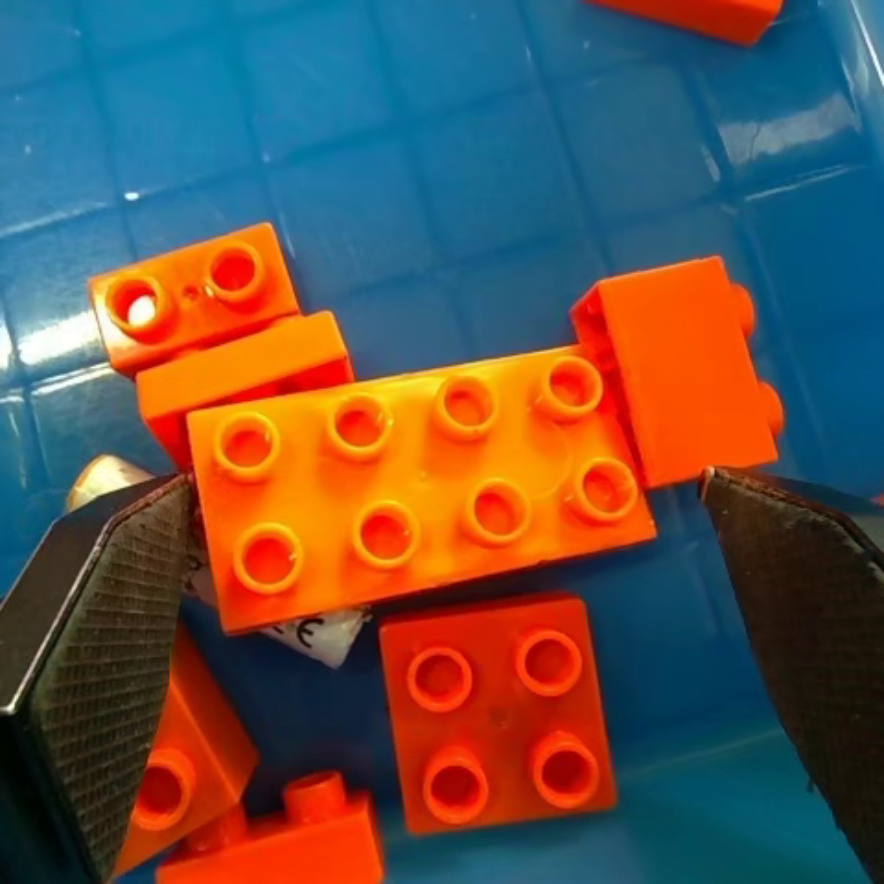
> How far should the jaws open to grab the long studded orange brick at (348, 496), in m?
0.029 m.
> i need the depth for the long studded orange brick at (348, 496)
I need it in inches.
3.9 in.
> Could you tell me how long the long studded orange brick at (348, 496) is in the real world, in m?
0.060 m.
